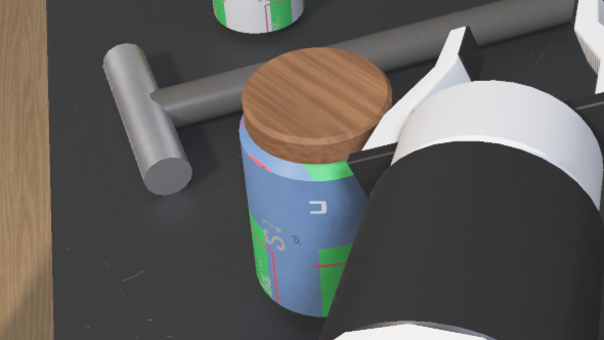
Question: Which is at a greater distance from the camera, the jar near [307, 168] or the hammer near [223, 91]? Use a full sentence.
Answer: Seen from the camera, of the jar near [307, 168] and the hammer near [223, 91] the further one is the hammer.

Question: What's the depth to the spot at pixel [389, 59]? Use a full sentence.
Answer: The camera is separated from the spot at pixel [389, 59] by 617 millimeters.

Question: Nearer to camera: the spot at pixel [42, 206], or the spot at pixel [385, 127]? Use a full sentence.
Answer: Of the spot at pixel [42, 206] and the spot at pixel [385, 127], the one in front from the camera's view is the spot at pixel [385, 127].

